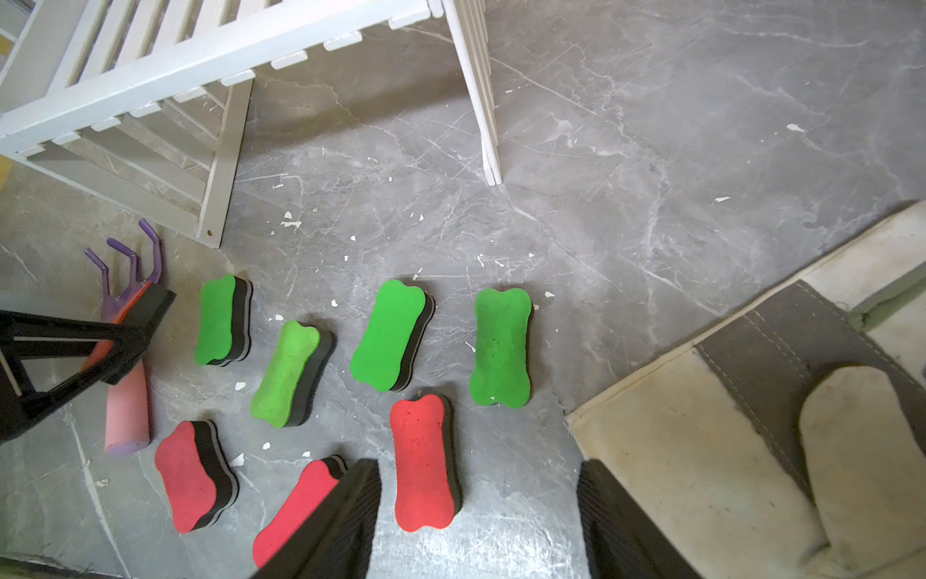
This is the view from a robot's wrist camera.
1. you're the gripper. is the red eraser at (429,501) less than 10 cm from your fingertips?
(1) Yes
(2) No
2
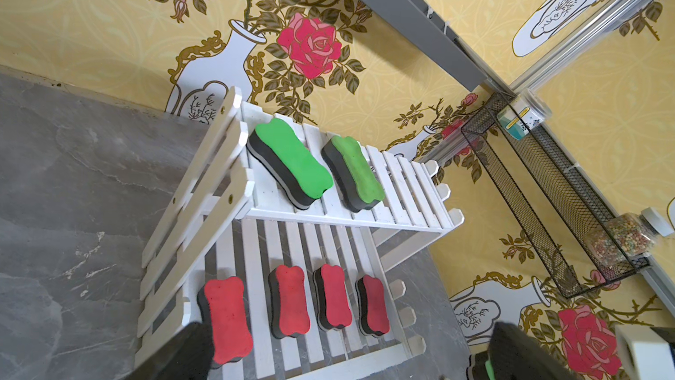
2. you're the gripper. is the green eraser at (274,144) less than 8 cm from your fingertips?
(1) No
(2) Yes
1
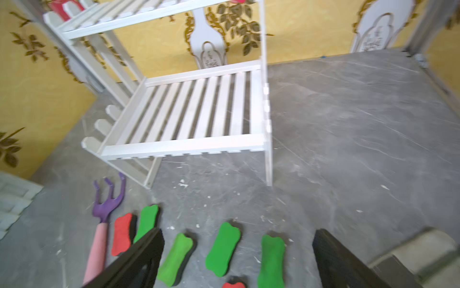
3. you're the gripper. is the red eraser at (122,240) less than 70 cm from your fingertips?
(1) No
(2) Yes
2
